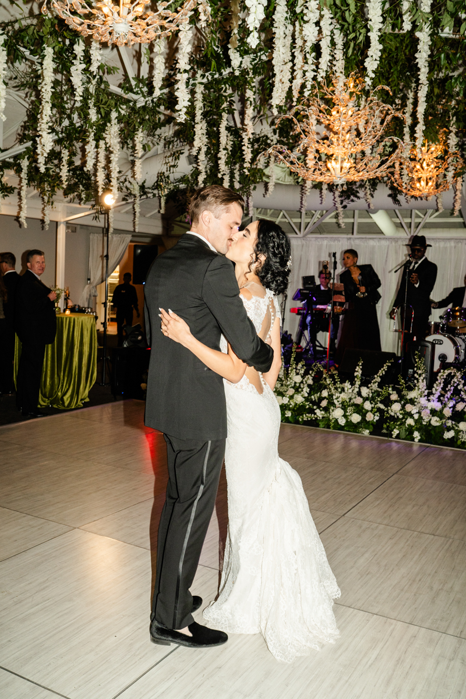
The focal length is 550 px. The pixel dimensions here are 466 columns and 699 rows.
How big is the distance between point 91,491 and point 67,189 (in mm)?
6664

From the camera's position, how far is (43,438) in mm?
4672

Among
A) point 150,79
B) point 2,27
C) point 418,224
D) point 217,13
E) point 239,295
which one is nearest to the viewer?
point 239,295

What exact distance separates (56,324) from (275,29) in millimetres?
3713

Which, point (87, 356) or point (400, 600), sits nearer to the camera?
point (400, 600)

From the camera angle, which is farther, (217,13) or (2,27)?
(2,27)

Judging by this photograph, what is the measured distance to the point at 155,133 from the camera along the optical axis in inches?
304

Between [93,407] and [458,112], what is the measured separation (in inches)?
185

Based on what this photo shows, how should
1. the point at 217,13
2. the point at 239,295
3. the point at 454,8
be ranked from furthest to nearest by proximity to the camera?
the point at 217,13
the point at 454,8
the point at 239,295

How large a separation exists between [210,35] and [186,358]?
307cm

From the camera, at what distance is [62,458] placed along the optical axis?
13.6 feet

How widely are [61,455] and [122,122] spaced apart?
3.88 metres

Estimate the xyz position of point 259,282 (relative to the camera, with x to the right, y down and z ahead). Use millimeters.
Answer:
(101, -255, 2104)

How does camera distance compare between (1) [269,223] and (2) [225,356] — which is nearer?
(2) [225,356]

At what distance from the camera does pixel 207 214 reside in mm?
1814

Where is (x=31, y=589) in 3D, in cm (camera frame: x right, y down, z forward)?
(-84, 100, 230)

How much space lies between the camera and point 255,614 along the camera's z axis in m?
2.03

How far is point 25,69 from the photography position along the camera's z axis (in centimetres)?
590

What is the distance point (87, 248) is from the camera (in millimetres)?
13188

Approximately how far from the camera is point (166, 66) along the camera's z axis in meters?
5.68

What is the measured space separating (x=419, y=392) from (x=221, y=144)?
358cm

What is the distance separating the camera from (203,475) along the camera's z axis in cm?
181

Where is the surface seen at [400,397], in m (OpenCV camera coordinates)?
(1.79, 0.51, 5.93)
